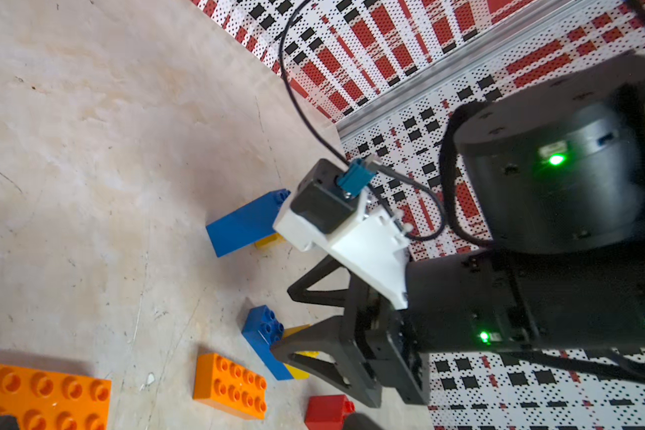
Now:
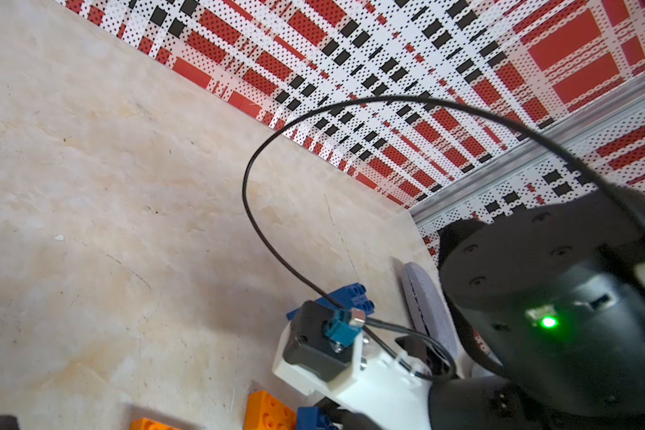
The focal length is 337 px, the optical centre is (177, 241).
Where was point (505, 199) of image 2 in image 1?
[422, 115]
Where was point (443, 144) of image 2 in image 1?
[376, 51]
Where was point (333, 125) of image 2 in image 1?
[270, 16]
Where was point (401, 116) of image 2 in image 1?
[340, 12]
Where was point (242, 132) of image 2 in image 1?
[163, 6]
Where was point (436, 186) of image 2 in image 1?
[363, 100]
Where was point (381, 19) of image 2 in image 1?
out of view
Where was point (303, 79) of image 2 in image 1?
out of view
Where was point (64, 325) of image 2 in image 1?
out of view
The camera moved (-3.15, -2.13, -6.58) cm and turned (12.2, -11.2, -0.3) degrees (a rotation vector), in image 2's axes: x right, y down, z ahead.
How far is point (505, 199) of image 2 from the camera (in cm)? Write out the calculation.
Same point in image 1: (422, 115)
Lens distortion: small, but non-square pixels can throw off triangulation
Depth ≈ 72.4 cm
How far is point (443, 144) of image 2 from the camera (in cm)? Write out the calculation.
Same point in image 1: (376, 51)
Lens distortion: small, but non-square pixels can throw off triangulation
Depth ≈ 69.9 cm
